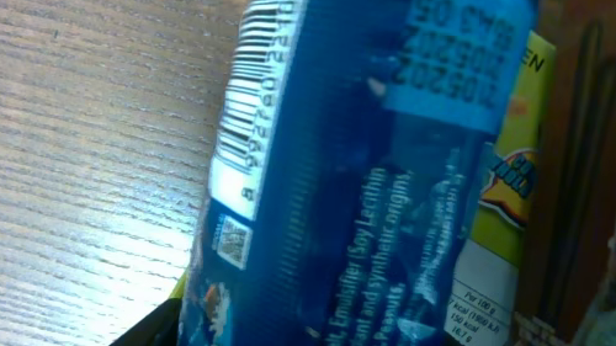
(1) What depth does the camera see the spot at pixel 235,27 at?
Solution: 11.2 centimetres
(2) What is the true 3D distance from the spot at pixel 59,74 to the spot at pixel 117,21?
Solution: 2.3 centimetres
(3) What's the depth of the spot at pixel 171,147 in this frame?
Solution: 11.4 centimetres
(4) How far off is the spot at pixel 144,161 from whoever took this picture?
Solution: 11.4 centimetres
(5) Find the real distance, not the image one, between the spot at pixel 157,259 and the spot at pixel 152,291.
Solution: 1.0 centimetres
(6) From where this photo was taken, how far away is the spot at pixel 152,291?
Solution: 11.8 centimetres
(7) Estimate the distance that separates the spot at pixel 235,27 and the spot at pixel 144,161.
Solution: 4.7 centimetres
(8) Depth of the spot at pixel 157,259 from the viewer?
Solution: 11.7 centimetres
